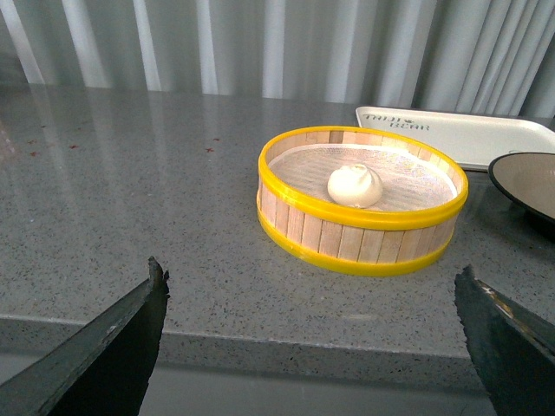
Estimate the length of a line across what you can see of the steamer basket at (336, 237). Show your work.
Physical size ≈ 18.7 cm
Opposite edges: (258, 188), (458, 213)
Size in pixels = √((458 - 258)² + (213 - 188)²) = 202 px
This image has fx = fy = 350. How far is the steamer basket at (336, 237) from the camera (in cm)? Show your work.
Depth = focal length × physical size / size in pixels = 350 × 18.7 / 202 = 32.4 cm
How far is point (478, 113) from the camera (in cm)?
77.0
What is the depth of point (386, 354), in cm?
25.0
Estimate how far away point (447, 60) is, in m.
0.73
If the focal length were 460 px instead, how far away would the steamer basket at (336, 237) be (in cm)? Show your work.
Depth = focal length × physical size / size in pixels = 460 × 18.7 / 202 = 42.6 cm
